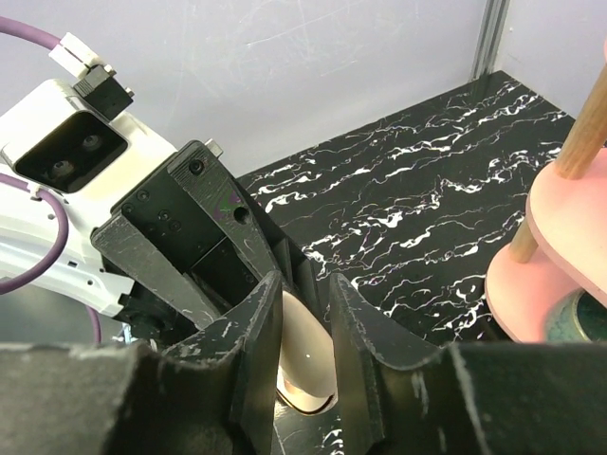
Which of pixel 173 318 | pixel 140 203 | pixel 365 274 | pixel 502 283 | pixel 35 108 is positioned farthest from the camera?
pixel 365 274

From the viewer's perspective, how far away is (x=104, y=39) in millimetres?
519

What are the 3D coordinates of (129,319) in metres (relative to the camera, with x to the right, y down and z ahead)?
(-0.213, 0.106, 0.442)

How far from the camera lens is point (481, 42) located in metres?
0.774

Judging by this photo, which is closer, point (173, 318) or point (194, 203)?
point (194, 203)

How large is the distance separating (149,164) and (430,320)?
434mm

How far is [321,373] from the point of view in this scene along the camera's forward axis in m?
0.146

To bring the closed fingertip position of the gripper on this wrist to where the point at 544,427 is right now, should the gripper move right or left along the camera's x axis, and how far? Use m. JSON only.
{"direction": "right", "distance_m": 0.021}

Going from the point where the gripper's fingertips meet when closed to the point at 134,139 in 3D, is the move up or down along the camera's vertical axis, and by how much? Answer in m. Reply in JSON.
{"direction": "up", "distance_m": 0.068}

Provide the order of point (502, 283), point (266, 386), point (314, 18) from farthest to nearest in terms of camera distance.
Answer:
point (314, 18)
point (502, 283)
point (266, 386)

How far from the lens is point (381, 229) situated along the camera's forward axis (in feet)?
1.999

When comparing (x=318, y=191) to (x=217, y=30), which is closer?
(x=217, y=30)

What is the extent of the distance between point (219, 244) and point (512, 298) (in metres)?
0.425

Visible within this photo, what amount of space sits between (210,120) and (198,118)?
2.1 cm

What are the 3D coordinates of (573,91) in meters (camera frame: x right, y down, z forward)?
(0.488, -0.257, 0.673)

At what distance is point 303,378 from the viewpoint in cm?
14.6

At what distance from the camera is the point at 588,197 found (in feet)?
1.182

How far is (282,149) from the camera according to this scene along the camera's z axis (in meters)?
0.751

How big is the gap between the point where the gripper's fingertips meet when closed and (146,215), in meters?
0.098

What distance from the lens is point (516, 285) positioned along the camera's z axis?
1.609 ft

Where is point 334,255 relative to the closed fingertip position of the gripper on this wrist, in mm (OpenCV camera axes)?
(45, 19, 446)

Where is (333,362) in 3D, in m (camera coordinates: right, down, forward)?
(0.010, 0.052, 0.148)

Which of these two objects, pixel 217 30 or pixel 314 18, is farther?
pixel 314 18

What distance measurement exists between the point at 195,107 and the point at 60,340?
0.438m

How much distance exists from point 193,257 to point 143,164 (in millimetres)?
57

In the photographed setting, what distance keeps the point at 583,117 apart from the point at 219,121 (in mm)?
548

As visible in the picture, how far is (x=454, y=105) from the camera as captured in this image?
75.9cm
